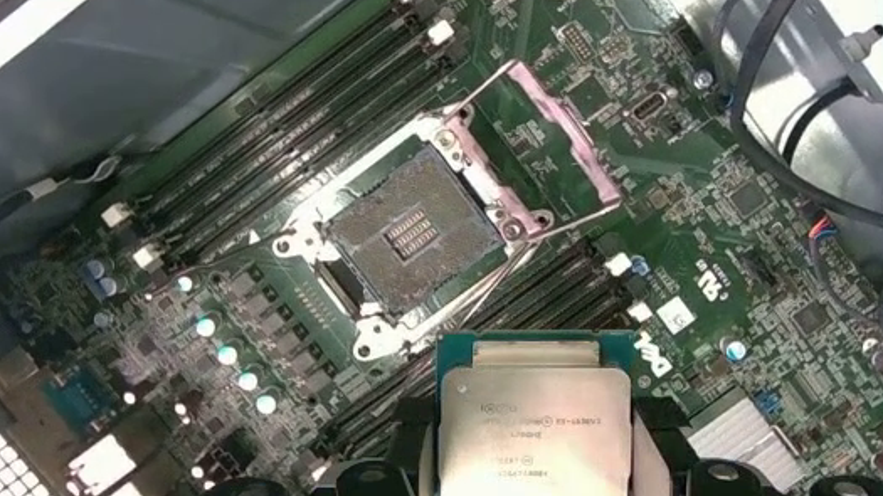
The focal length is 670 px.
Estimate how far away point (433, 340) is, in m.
0.283
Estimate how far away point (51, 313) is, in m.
0.285
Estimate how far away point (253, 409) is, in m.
0.287
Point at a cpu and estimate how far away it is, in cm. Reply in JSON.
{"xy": [535, 463], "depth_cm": 14.4}
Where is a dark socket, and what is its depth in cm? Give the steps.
Location: (411, 244)
Opposite edges: (356, 275), (467, 193)
Apparent size = sqrt((467 - 356)^2 + (275 - 193)^2) = 138 px
Actual size ≈ 5.8 cm
Depth = focal length * actual size / apparent size = 670 * 5.8 / 138 = 28.2 cm
